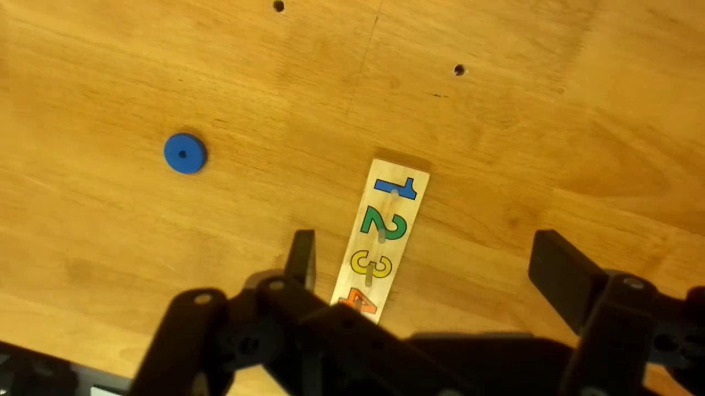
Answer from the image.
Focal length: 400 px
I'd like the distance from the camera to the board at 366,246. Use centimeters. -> 40.9 centimeters.
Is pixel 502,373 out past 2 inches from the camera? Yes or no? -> Yes.
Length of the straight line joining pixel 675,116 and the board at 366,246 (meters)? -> 0.296 meters.
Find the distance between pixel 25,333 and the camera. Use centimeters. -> 48.9 centimeters.
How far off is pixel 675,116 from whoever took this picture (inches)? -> 13.7 inches.
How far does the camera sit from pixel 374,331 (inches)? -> 3.5 inches.
